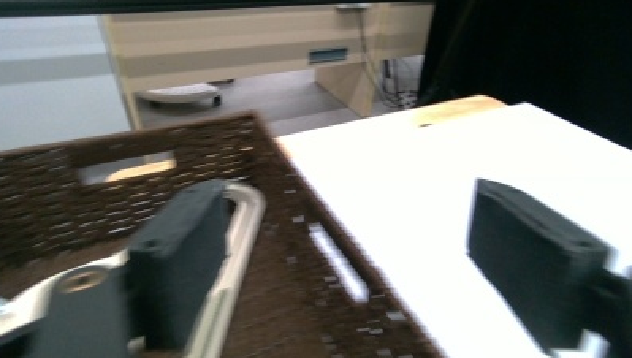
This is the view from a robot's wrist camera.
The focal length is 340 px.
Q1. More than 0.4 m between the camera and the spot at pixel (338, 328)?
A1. no

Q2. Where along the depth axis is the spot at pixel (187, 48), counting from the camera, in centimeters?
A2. Close to 133.3 cm.

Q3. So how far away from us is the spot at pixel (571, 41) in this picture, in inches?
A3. Maybe 43.8 in.

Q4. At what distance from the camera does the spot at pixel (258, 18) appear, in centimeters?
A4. That's 139.1 cm.

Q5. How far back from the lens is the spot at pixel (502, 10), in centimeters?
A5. About 131.7 cm.

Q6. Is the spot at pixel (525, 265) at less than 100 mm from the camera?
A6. yes

